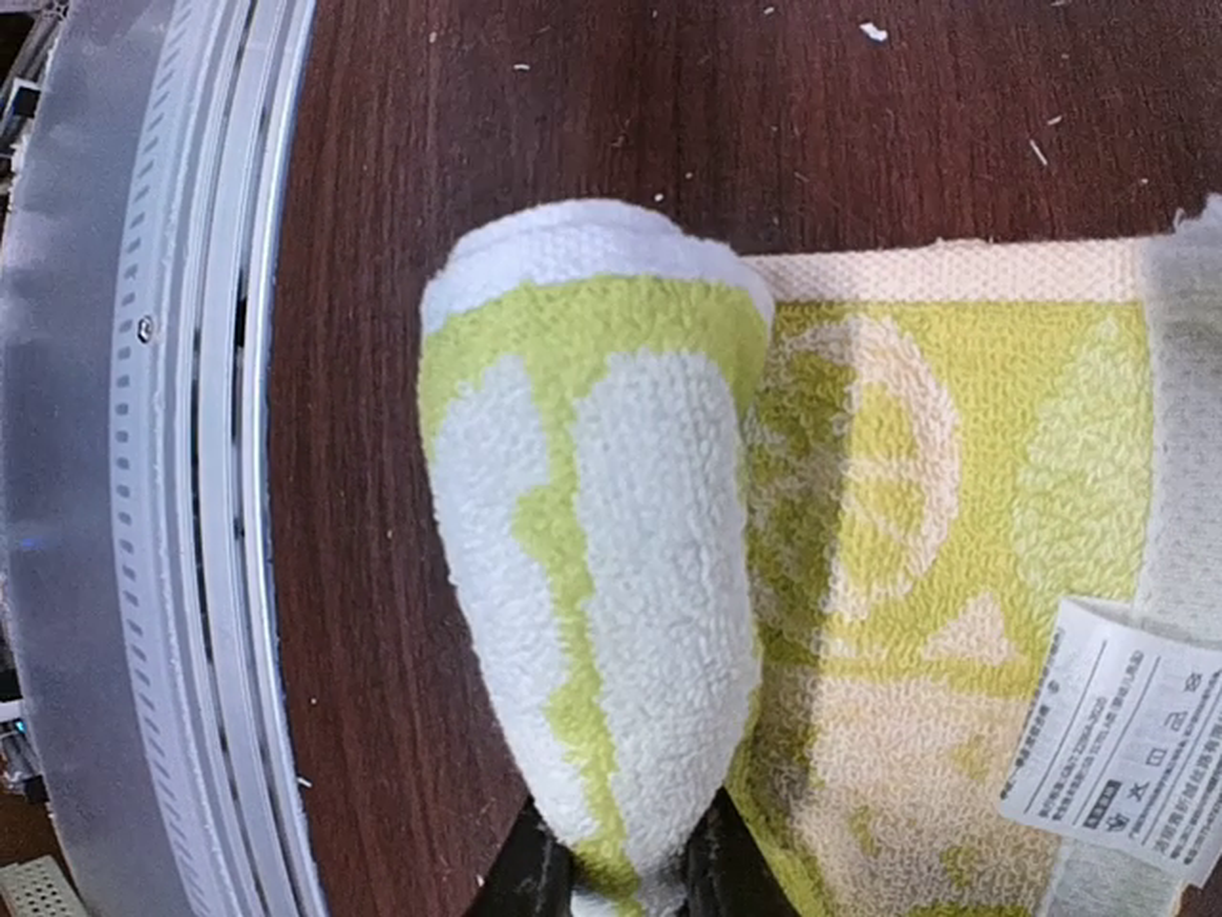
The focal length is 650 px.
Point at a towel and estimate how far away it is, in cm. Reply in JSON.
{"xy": [592, 352], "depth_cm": 6.1}
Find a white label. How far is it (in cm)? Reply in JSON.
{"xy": [1117, 763], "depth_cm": 6.0}
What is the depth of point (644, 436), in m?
0.06
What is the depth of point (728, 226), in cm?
10.0
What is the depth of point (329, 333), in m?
0.14
